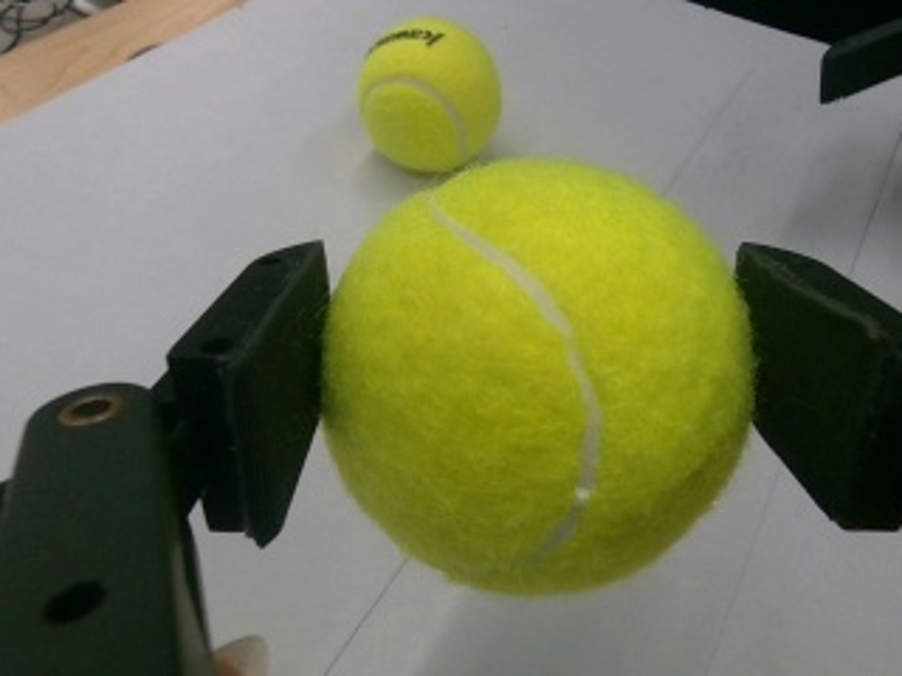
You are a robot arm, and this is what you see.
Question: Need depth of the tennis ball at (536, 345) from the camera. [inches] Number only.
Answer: 3.2

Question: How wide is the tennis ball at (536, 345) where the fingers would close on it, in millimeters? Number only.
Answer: 66

